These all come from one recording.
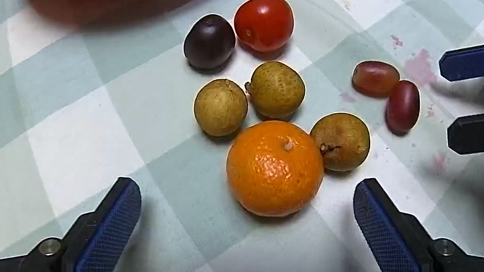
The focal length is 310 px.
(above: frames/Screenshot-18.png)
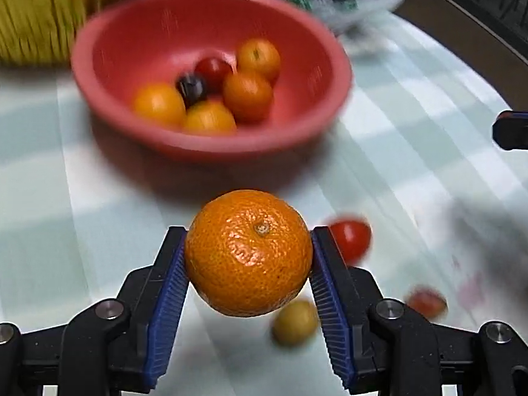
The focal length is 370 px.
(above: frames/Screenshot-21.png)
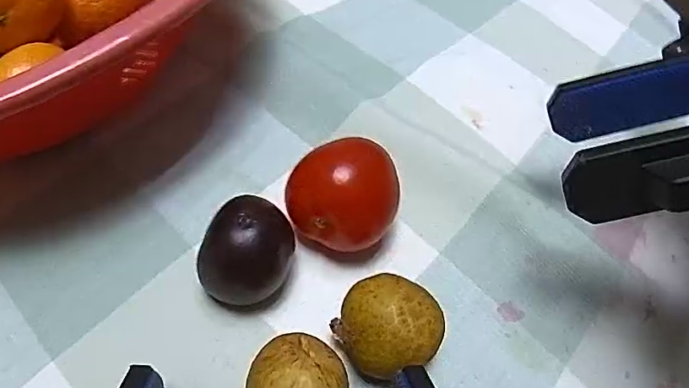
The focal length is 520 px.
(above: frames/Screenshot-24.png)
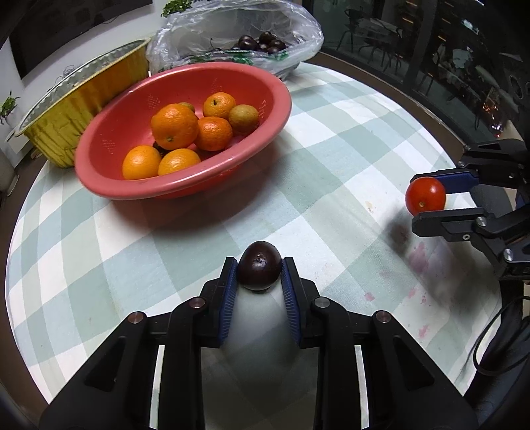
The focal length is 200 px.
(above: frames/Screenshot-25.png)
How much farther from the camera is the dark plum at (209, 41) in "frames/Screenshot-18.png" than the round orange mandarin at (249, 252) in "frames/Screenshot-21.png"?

2.3 inches

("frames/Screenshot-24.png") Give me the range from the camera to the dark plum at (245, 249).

5.2 inches

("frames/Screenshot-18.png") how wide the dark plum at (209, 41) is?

1.2 inches

